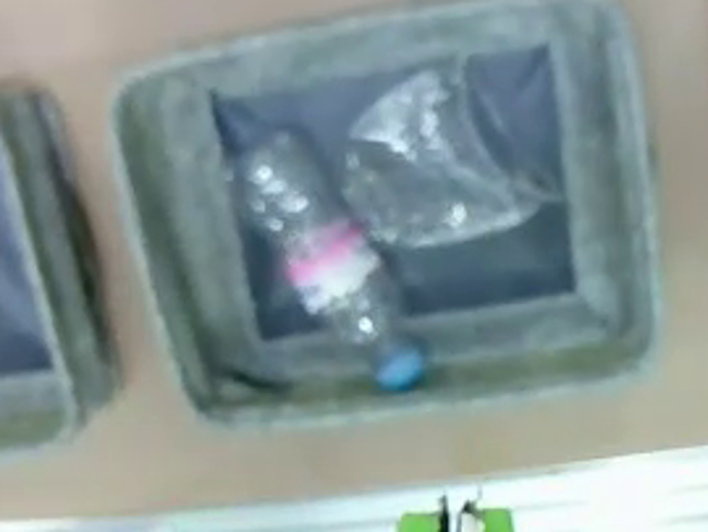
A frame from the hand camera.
farther one between pixel column 95, row 486 and pixel column 245, row 187 ... Pixel column 95, row 486.
estimated 3D distance, pixel column 667, row 148 to pixel column 533, row 56 ... 99 mm.
camera depth of pixel column 549, row 389 ... 530 mm.
camera depth of pixel column 630, row 349 ... 539 mm.
pixel column 245, row 187 ↔ pixel column 549, row 389 distance ... 206 mm.
pixel column 533, row 56 camera range ... 550 mm.
